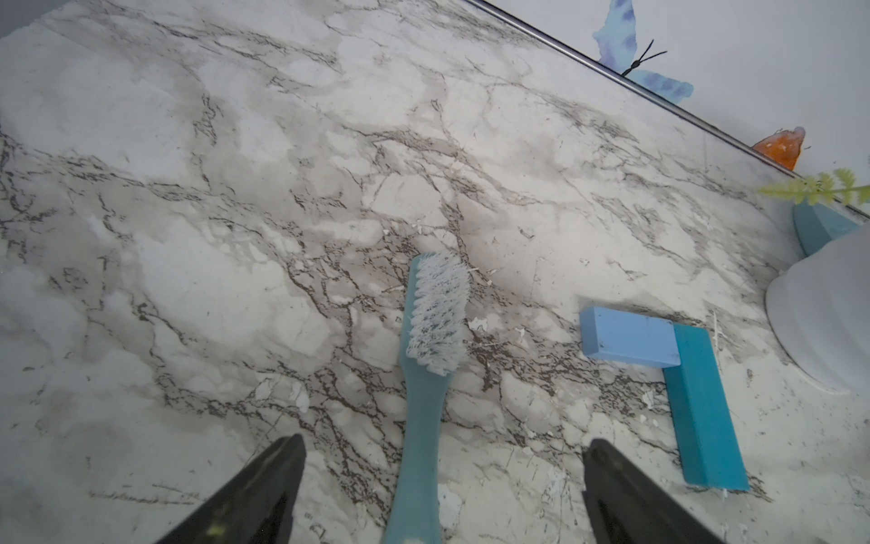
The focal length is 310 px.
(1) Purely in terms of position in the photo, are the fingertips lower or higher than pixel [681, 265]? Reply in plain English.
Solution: The fingertips are lower in the photo.
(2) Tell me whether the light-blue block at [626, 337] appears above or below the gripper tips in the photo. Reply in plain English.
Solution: The light-blue block at [626, 337] appears above the gripper tips in the photo.
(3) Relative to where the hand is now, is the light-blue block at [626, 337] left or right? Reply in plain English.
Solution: The light-blue block at [626, 337]? right.
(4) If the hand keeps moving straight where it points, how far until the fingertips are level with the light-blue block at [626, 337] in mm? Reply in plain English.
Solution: Close to 97 mm.
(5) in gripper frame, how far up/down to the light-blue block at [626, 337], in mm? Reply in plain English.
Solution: It's 34 mm down.
